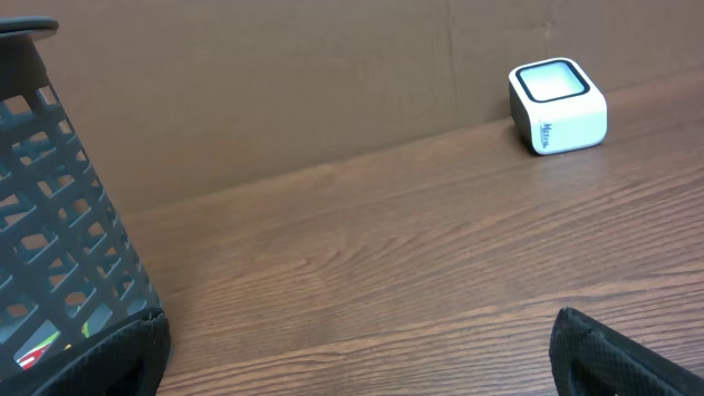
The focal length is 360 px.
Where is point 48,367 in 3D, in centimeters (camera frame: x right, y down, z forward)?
(-5.3, 3.0, 6.3)

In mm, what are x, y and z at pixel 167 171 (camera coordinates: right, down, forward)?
(-332, -48, 653)

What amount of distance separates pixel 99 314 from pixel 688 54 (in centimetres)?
83.6

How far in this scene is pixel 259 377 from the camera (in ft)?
0.957

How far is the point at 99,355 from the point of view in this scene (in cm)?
7.0

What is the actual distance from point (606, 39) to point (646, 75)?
10.0 centimetres

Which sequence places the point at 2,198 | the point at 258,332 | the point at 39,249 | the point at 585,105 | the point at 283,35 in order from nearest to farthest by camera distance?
1. the point at 2,198
2. the point at 39,249
3. the point at 258,332
4. the point at 585,105
5. the point at 283,35

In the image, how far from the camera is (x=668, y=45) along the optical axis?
56.0 cm

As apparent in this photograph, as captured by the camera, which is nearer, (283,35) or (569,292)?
(569,292)

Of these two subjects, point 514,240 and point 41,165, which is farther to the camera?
point 514,240

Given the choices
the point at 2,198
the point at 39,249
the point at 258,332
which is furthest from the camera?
the point at 258,332

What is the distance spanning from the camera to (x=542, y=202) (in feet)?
1.278

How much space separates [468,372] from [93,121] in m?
0.679

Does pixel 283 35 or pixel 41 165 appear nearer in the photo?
pixel 41 165

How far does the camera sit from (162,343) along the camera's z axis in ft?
0.301

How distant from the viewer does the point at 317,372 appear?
282 mm

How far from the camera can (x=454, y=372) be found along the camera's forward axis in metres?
0.253

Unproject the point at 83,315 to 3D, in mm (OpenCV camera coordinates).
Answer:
(-174, 76, 234)

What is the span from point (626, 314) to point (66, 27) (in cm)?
76.7

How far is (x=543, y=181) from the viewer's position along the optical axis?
42.1 cm

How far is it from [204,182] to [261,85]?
21.2cm

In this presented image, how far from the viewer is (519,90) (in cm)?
48.3

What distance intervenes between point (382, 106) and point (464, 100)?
137mm
